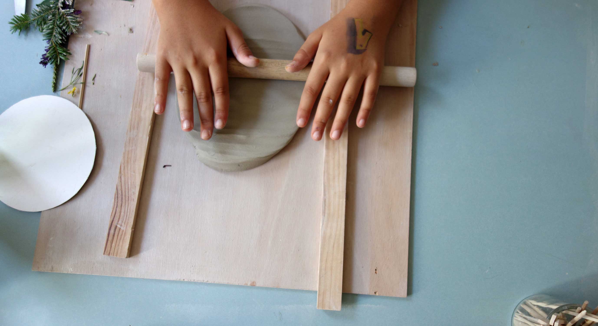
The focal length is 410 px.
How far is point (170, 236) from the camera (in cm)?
41.7
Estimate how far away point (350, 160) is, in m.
0.424
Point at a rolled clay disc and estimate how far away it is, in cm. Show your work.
Location: (255, 97)
Opposite edges: (235, 170), (277, 11)
Size in the image = sqrt((277 - 235)^2 + (170 - 11)^2) = 164 px
Real size ≈ 17.0 cm
Distance = focal length * real size / size in the image = 410 * 17.0 / 164 = 42.5 cm
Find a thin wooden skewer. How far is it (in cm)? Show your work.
Location: (84, 77)
Opposite edges: (81, 109), (88, 44)
Size in the image = sqrt((88 - 81)^2 + (109 - 44)^2) = 65 px
Real size ≈ 7.0 cm
Distance = focal length * real size / size in the image = 410 * 7.0 / 65 = 44.2 cm
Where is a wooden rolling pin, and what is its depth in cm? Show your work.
Location: (283, 74)
Opposite edges: (137, 63), (414, 77)
Size in the image = sqrt((414 - 137)^2 + (77 - 63)^2) = 277 px
Real size ≈ 28.1 cm
Distance = focal length * real size / size in the image = 410 * 28.1 / 277 = 41.6 cm
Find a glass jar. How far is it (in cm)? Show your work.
Location: (542, 311)
Opposite edges: (513, 314), (580, 307)
Size in the image = sqrt((580 - 513)^2 + (314 - 307)^2) = 67 px
Real size ≈ 6.7 cm
Distance = focal length * real size / size in the image = 410 * 6.7 / 67 = 41.0 cm
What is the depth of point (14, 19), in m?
0.440
